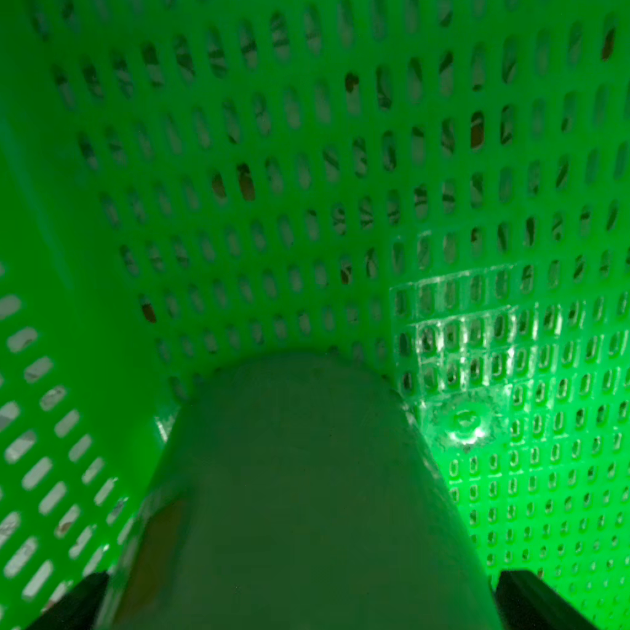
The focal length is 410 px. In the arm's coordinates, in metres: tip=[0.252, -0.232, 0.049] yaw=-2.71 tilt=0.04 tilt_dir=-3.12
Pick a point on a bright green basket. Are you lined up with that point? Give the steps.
Bright green basket: pixel (597, 210)
Where the gripper would land: (317, 452)
Error right in the image: about 0.072 m
Error up in the image: about 0.072 m
Image right, in the arm's axes = (cos(yaw), sin(yaw)) = (cos(-2.71), sin(-2.71)) = (-0.908, -0.418)
Image up, in the arm's axes = (-sin(yaw), cos(yaw)) = (0.418, -0.908)
Move = error right * image right + error up * image up = 0.072 * (-0.908, -0.418) + 0.072 * (0.418, -0.908) = (-0.035, -0.095) m
Goal = tip + move = (0.252, -0.232) + (-0.035, -0.095) = (0.217, -0.327) m
Distance to move = sqrt((-0.035)^2 + (-0.095)^2) = 0.101 m
Lined up (within 0.02 m)? 0.101 >= 0.02, so no
